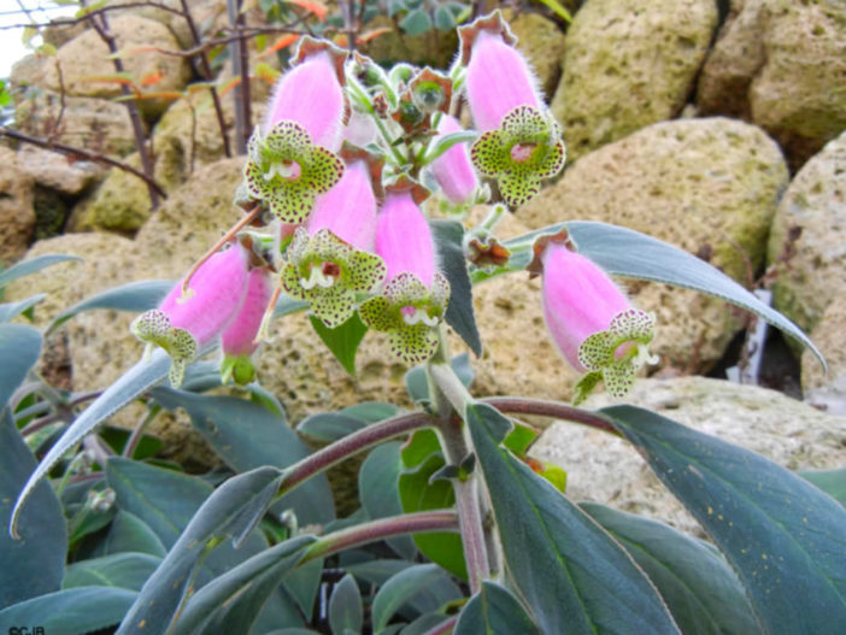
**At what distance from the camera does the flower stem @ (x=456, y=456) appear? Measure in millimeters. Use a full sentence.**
Seen from the camera, the flower stem @ (x=456, y=456) lies at a depth of 217 mm.

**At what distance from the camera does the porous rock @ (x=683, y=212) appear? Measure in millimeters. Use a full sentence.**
Seen from the camera, the porous rock @ (x=683, y=212) lies at a depth of 444 mm.

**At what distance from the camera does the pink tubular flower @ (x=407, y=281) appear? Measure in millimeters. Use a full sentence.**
Seen from the camera, the pink tubular flower @ (x=407, y=281) lies at a depth of 171 mm.

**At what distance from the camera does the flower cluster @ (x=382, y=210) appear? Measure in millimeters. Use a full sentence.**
Seen from the camera, the flower cluster @ (x=382, y=210) lies at a depth of 187 mm.

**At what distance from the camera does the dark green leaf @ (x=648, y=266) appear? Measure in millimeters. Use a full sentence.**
Seen from the camera, the dark green leaf @ (x=648, y=266) lies at a depth of 200 mm.

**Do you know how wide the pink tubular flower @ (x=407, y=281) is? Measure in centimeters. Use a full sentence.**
Side to side, the width of the pink tubular flower @ (x=407, y=281) is about 1.7 cm.

